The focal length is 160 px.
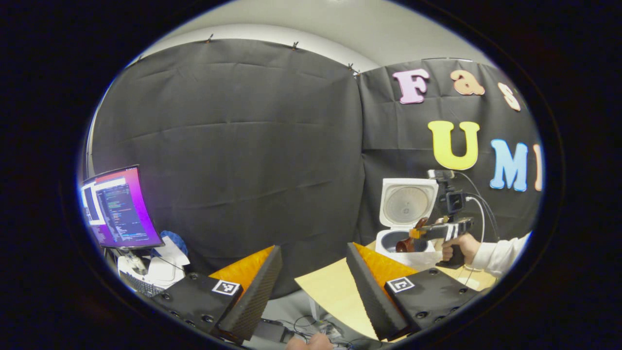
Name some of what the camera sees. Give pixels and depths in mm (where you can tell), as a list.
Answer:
- wooden table [335, 291]: 429 mm
- lit monitor [119, 209]
- cooker [403, 240]

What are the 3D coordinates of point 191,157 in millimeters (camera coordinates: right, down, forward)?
(-565, -105, 564)

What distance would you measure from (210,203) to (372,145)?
1.146m

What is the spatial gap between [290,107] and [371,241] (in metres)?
1.262

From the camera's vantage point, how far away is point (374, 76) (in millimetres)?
1018

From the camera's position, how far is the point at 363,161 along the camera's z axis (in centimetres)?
118.0

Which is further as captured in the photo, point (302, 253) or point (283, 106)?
point (302, 253)

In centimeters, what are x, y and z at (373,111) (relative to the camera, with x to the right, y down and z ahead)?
(49.5, -59.7, 107.9)

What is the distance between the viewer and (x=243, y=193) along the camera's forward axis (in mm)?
715

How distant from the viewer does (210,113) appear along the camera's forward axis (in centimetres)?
58.8

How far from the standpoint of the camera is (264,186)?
2.534 ft

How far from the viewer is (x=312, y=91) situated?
2.940ft

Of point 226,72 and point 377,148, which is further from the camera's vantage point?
point 377,148

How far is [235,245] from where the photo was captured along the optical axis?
691 millimetres

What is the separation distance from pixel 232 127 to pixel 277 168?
1.125 ft

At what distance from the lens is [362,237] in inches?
46.43

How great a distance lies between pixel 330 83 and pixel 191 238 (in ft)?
4.757

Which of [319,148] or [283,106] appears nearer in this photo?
[283,106]
